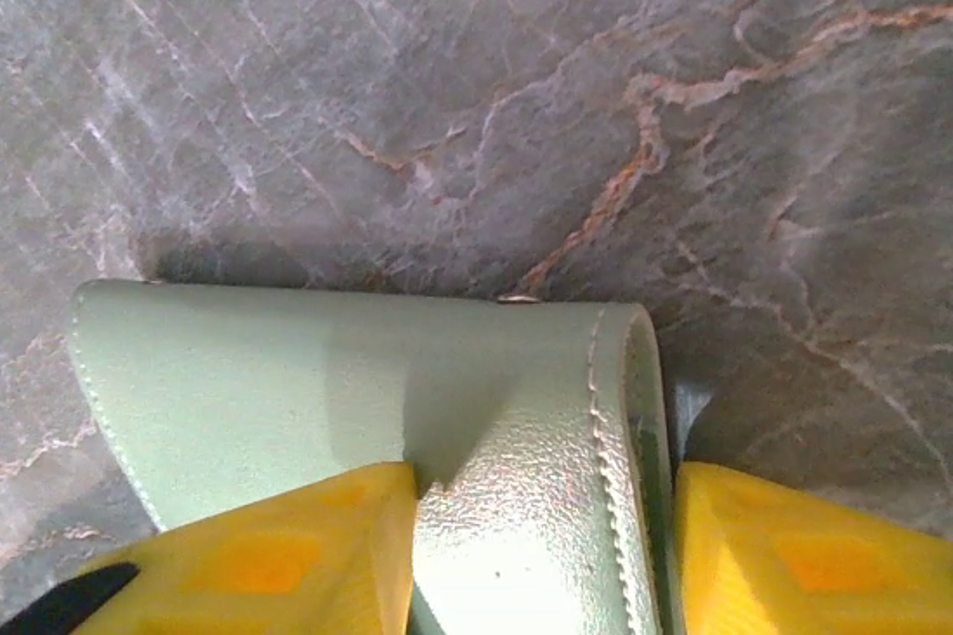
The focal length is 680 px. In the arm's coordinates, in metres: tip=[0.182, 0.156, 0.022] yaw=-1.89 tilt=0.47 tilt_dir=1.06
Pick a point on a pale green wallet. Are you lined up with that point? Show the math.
Pale green wallet: pixel (313, 368)
Where the gripper would land: (547, 495)
Gap right in the picture ~ -0.037 m
Gap up in the picture ~ 0.013 m
Picture right, in the arm's axes = (cos(yaw), sin(yaw)) = (cos(-1.89), sin(-1.89)) = (-0.314, -0.949)
Picture up, in the arm's axes = (-sin(yaw), cos(yaw)) = (0.949, -0.314)
Move = gap right * picture right + gap up * picture up = -0.037 * (-0.314, -0.949) + 0.013 * (0.949, -0.314) = (0.024, 0.031) m
Target = tip + move = (0.182, 0.156) + (0.024, 0.031) = (0.206, 0.187) m
Length of the move = sqrt(0.024**2 + 0.031**2) = 0.039 m
Lined up (within 0.02 m)? 0.039 >= 0.02, so no
